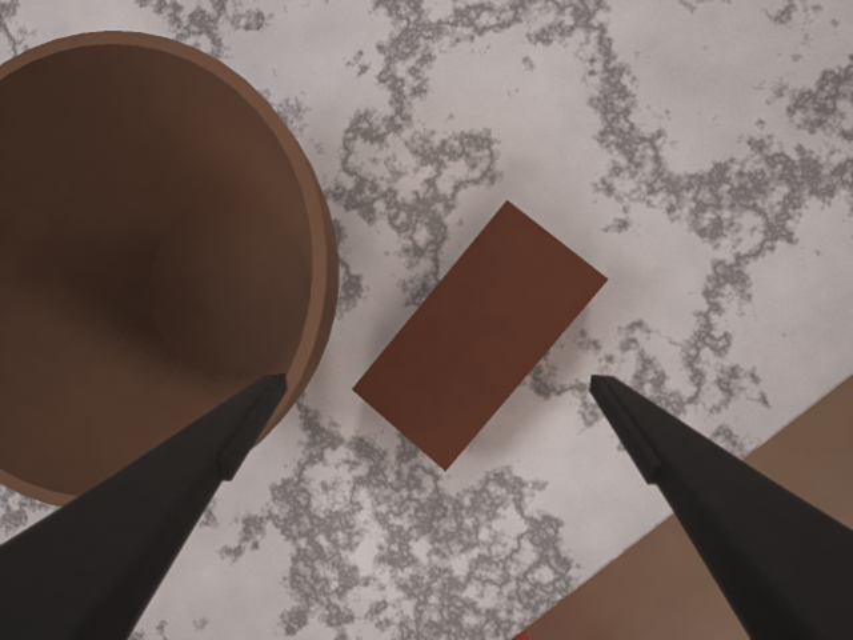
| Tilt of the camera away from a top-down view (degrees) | 7 |
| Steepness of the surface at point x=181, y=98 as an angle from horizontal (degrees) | 73 |
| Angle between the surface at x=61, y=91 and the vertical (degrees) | 11 |
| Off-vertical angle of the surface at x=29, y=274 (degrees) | 22 |
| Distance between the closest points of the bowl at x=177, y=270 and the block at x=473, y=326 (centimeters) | 1.8 |
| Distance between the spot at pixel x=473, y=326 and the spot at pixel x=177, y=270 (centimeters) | 14.0 |
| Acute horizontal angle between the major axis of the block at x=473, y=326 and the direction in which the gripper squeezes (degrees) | 50 |
